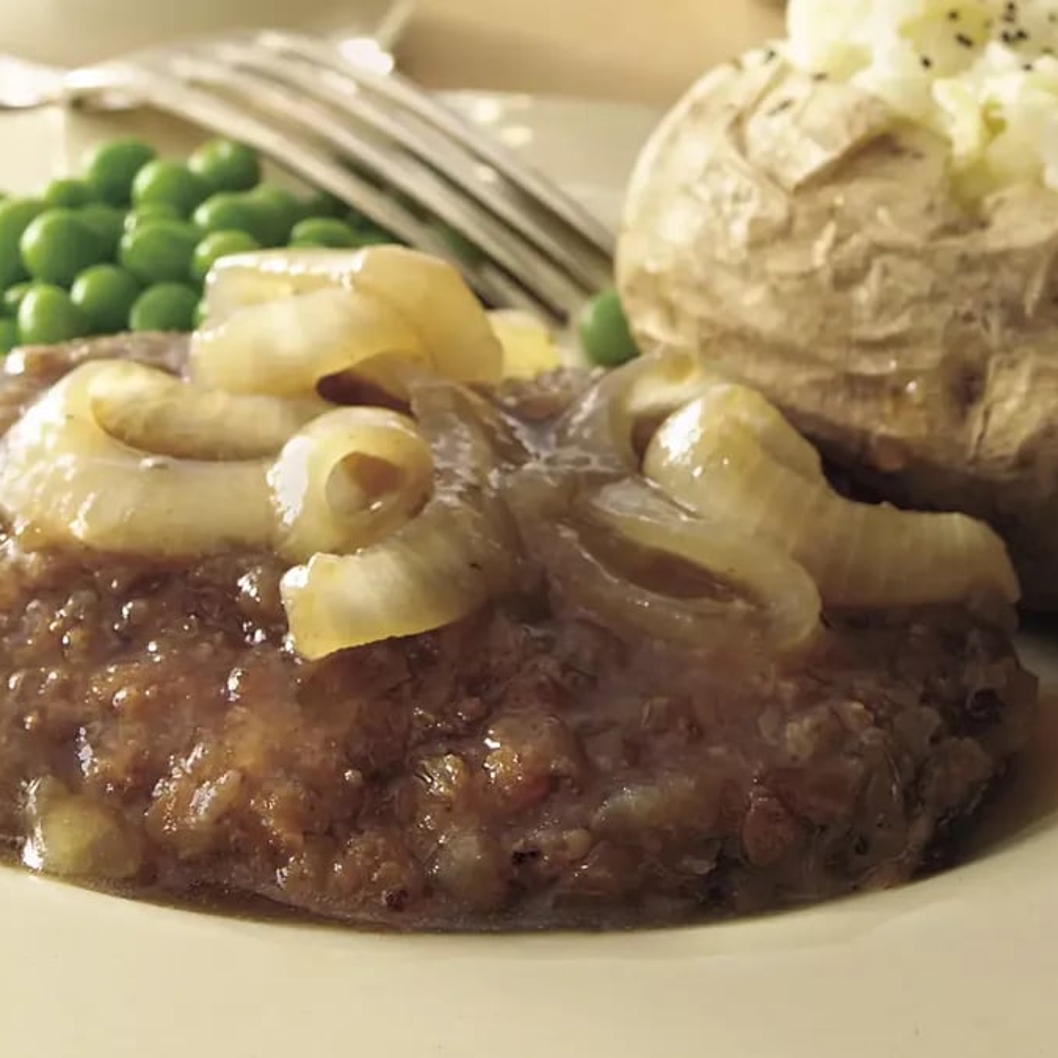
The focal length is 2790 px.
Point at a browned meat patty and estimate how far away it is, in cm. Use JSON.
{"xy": [347, 735], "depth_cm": 26.2}
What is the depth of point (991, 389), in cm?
29.8
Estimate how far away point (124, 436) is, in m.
0.284
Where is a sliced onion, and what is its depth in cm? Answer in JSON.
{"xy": [815, 521], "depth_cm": 28.0}
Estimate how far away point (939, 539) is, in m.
0.286
